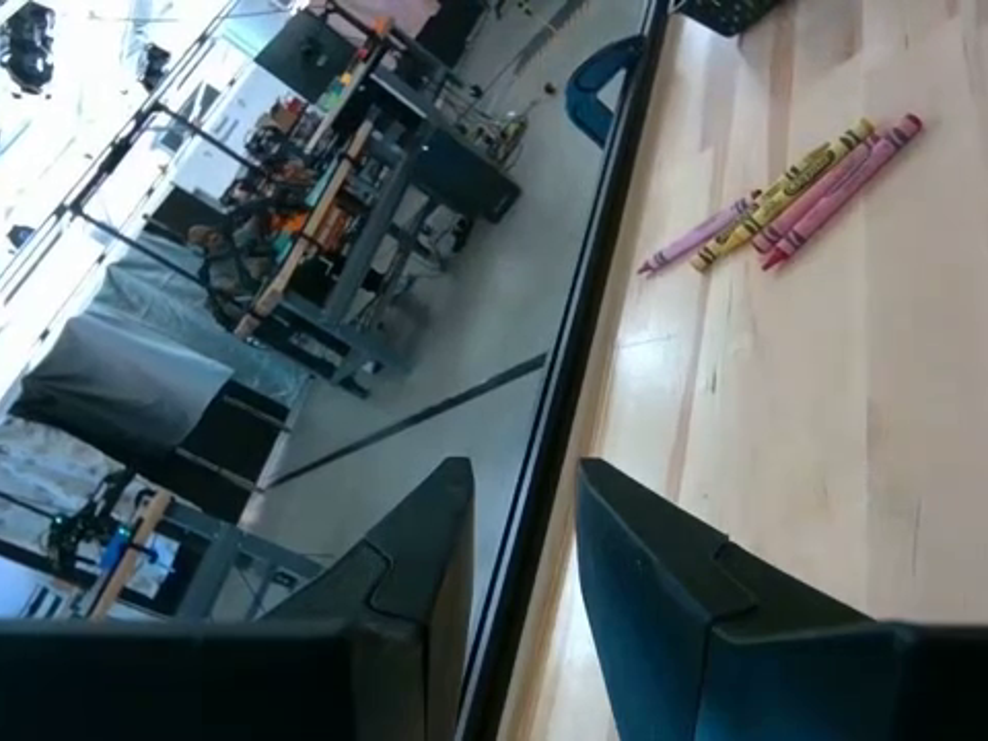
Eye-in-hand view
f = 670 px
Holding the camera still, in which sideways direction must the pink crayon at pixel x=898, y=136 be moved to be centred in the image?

left

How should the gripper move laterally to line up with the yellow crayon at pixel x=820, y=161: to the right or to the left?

right

